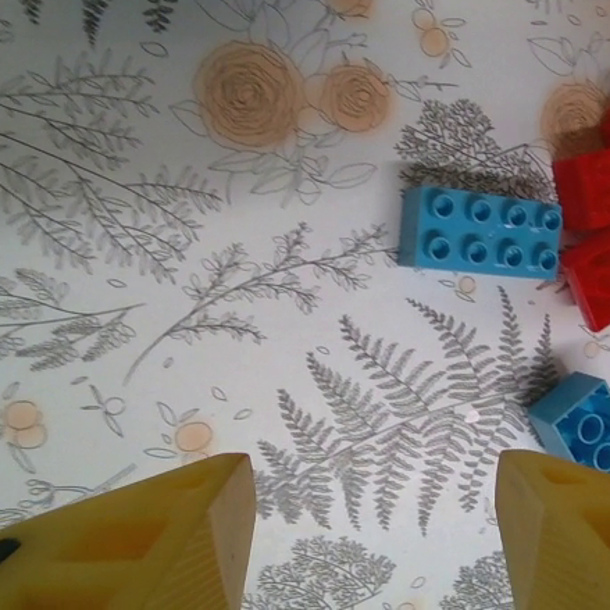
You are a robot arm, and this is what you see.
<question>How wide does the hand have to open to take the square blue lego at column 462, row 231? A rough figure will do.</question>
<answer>3 cm.</answer>
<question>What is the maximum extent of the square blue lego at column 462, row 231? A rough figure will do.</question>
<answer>7 cm.</answer>
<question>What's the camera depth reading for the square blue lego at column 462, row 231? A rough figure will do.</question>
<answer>21 cm.</answer>
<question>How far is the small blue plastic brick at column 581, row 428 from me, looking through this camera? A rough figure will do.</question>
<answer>24 cm.</answer>
